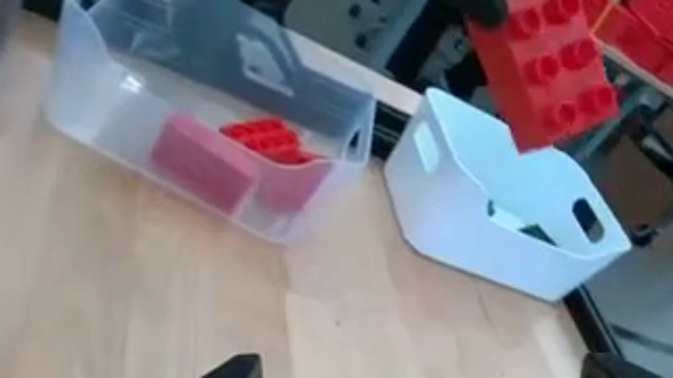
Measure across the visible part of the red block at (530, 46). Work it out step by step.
Actual size ≈ 3.2 cm
Edge pixels: (483, 64), (585, 25)
Size in the image = √((585 - 483)² + (64 - 25)²) = 109 px
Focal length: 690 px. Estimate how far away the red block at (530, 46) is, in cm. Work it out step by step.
Distance from the camera = focal length × actual size / size in the image = 690 × 3.2 / 109 = 20.3 cm
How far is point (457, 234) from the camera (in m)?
0.507
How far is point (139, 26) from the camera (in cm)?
49.2
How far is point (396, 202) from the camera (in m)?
0.542
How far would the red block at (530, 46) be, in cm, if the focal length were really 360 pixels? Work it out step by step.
Distance from the camera = focal length × actual size / size in the image = 360 × 3.2 / 109 = 10.6 cm
